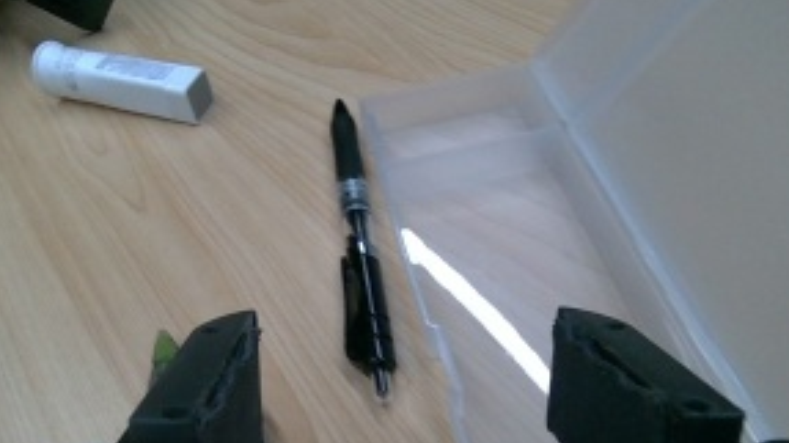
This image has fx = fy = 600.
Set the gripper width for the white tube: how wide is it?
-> 0.9 inches.
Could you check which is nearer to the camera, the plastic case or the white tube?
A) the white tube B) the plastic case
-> B
